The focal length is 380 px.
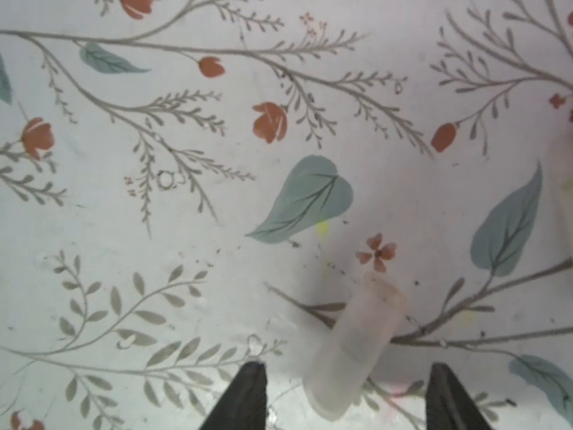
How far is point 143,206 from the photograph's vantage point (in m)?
0.129

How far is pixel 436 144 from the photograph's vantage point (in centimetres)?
10.3

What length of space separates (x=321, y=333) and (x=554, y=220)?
0.248 ft

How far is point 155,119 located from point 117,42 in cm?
2.6

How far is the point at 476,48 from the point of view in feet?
0.317

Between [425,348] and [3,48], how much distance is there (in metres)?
0.162

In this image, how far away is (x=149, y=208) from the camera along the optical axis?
12.8 cm

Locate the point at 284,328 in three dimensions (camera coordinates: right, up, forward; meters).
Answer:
(0.000, -0.032, 0.122)

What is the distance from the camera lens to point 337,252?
115mm

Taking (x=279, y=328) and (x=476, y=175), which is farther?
(x=279, y=328)

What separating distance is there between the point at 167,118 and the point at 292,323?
0.072 meters

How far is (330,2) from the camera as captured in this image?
0.105 m

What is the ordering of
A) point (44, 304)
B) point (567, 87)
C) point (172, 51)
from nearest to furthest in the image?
point (567, 87) → point (172, 51) → point (44, 304)

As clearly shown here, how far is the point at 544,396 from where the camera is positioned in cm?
10.4

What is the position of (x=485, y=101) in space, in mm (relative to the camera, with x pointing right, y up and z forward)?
(58, 31, 98)

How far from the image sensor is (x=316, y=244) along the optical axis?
0.381 ft

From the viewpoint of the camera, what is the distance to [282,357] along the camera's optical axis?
123 mm

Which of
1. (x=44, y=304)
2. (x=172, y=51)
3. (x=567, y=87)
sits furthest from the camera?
(x=44, y=304)

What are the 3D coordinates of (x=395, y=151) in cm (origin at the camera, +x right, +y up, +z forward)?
(3.3, 1.8, 10.6)

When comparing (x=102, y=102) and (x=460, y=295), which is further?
(x=102, y=102)

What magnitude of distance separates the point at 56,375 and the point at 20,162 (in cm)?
6.7

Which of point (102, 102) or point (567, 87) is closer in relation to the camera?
point (567, 87)

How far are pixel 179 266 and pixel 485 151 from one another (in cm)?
10.0
